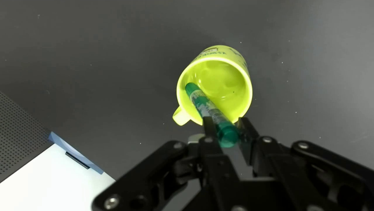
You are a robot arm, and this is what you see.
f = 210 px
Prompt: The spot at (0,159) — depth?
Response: 0.704m

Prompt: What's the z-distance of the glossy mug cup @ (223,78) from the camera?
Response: 0.301m

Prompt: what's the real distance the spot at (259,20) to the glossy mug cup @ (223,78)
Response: 0.090m

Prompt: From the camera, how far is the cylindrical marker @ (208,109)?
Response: 0.195m

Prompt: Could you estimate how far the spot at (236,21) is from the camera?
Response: 0.292m

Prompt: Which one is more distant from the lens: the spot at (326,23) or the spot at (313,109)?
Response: The spot at (313,109)

